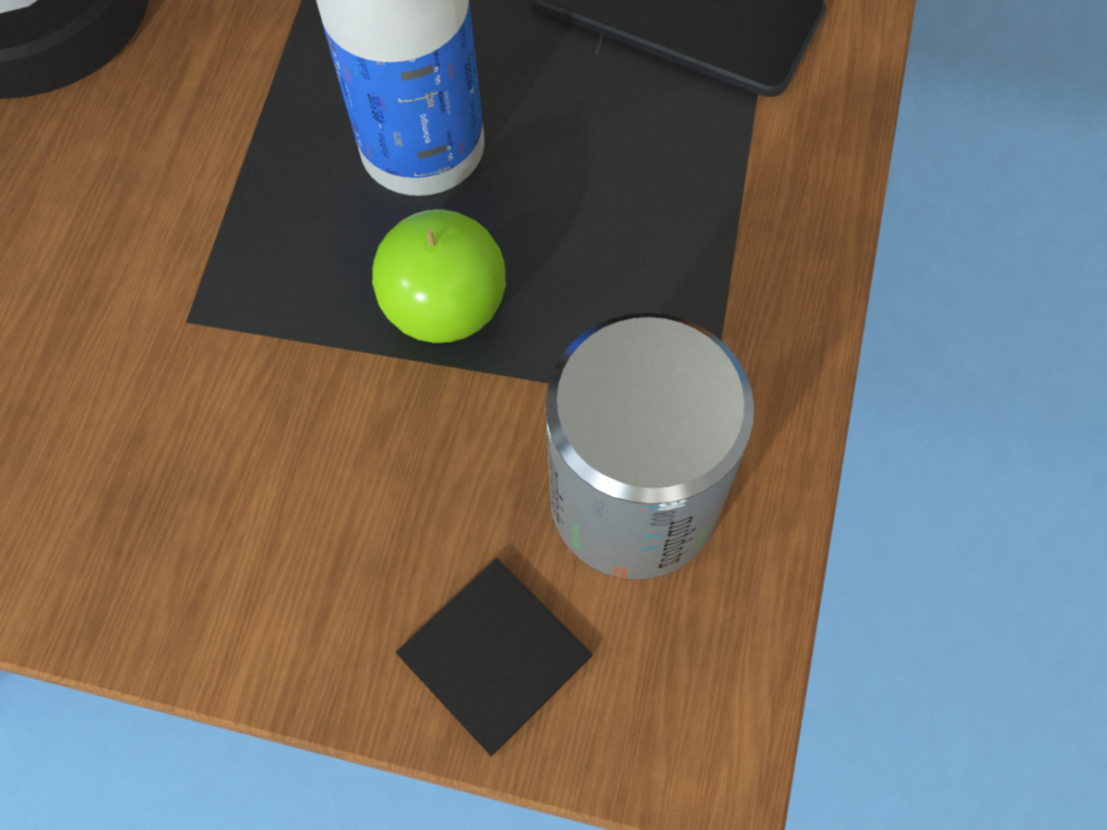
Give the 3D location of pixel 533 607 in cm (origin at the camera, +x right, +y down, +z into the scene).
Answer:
(-0.8, 8.1, 47.3)

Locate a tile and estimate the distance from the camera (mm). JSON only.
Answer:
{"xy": [493, 656], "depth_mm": 466}

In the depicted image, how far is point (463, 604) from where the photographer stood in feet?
1.556

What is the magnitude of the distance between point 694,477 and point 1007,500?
0.850 metres

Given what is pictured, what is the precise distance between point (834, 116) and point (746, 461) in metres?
0.198

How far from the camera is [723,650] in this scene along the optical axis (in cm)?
47.0

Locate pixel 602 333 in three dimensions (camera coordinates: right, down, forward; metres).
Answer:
(0.018, -0.030, 0.406)

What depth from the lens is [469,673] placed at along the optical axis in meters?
0.463

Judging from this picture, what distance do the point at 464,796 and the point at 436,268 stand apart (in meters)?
0.680

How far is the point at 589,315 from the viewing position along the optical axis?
53.3cm

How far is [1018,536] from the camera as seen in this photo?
1.112 meters

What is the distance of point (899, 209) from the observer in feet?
4.146

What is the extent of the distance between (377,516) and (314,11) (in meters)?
0.292

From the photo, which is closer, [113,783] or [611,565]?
[611,565]

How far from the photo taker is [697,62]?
0.583m

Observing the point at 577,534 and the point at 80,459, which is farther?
the point at 80,459

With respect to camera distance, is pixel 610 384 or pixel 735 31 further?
pixel 735 31

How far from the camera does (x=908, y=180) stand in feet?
4.196
